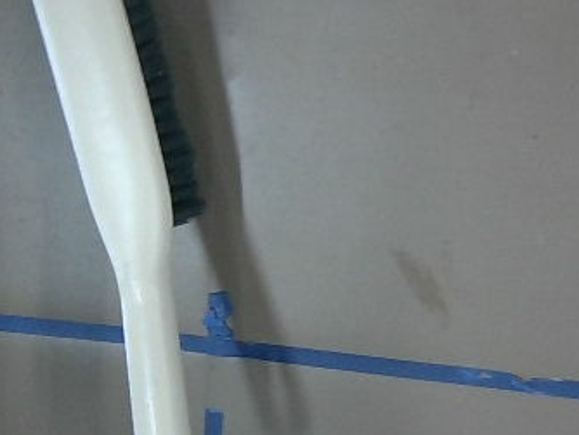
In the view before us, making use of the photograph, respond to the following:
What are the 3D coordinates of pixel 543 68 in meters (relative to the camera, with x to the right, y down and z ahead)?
(0.105, -0.062, 0.324)

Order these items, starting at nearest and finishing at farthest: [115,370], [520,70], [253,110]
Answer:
1. [520,70]
2. [253,110]
3. [115,370]

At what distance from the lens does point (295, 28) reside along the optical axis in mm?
341

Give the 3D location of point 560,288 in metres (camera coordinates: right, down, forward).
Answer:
(0.117, 0.031, 0.339)

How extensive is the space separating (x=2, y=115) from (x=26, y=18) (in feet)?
0.15

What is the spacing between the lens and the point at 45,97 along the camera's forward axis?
37.2 cm

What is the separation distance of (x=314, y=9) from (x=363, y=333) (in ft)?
0.47

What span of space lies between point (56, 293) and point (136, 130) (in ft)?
0.33

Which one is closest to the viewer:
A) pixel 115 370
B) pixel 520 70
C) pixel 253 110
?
pixel 520 70

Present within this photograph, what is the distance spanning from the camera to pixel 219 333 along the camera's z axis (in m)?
0.38

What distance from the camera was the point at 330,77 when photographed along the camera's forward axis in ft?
1.12

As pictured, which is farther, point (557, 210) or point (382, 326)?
point (382, 326)

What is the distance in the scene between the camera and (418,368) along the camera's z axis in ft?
1.18

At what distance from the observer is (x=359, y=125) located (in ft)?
1.12

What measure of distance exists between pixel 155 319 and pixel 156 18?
0.13m

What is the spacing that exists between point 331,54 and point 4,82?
0.15m

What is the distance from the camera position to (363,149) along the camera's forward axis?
0.34m

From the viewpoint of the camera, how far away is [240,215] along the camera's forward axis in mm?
362

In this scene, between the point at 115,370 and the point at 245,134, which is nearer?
the point at 245,134

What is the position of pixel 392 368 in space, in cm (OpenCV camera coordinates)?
(4.6, 6.8, 36.1)

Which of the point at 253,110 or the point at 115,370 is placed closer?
the point at 253,110

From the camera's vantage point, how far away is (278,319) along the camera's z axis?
36.8 centimetres

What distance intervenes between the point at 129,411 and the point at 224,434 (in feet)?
0.15
